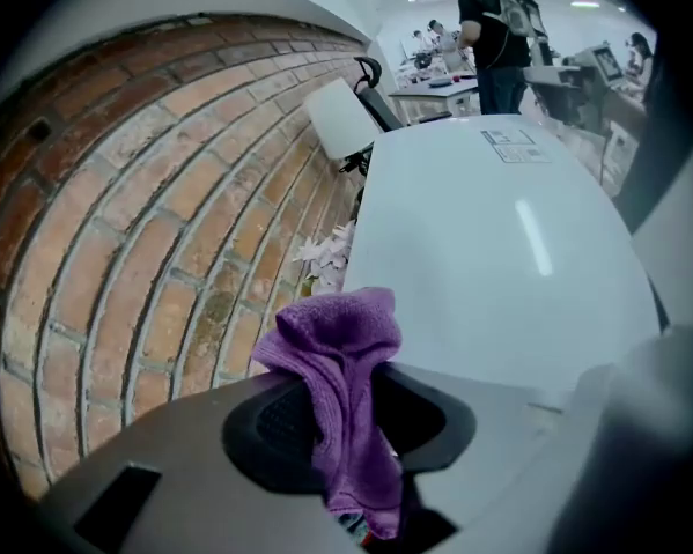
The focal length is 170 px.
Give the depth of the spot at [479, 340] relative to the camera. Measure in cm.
9.7 cm
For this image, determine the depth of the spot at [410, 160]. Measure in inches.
7.9 in
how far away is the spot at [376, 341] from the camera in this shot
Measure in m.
0.092 m
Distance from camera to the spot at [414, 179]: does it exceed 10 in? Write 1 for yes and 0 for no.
0
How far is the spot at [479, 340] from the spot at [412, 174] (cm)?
19.0 cm
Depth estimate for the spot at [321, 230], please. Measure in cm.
45.2 cm
